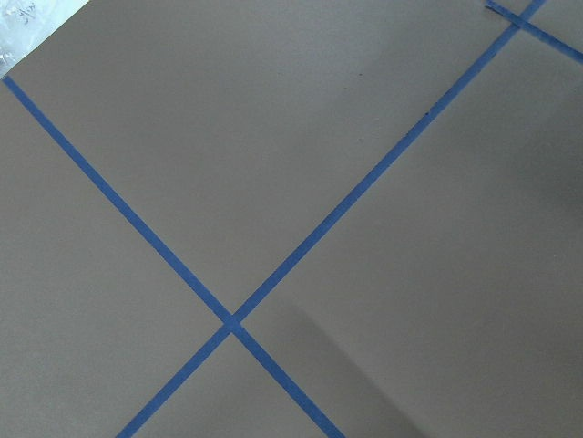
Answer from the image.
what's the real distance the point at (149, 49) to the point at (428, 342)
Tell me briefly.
41.2 centimetres

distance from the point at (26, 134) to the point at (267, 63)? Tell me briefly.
roughly 27.2 centimetres

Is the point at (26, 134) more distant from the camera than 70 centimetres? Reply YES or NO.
NO

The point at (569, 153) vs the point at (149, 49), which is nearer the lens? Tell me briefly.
The point at (569, 153) is the nearer one.

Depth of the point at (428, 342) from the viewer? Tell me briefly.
Around 34.5 centimetres.

